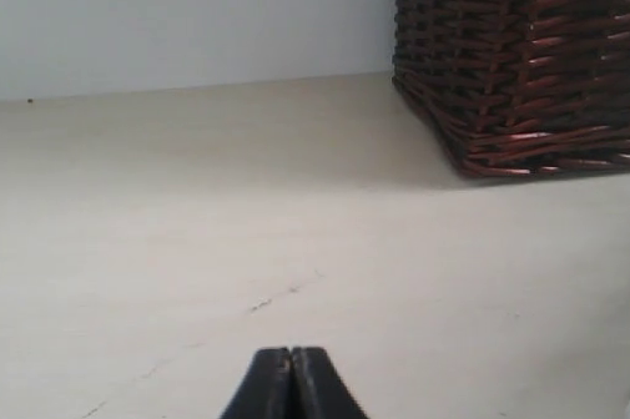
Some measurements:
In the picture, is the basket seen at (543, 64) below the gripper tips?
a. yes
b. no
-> b
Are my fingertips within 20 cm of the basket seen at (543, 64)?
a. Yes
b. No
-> b
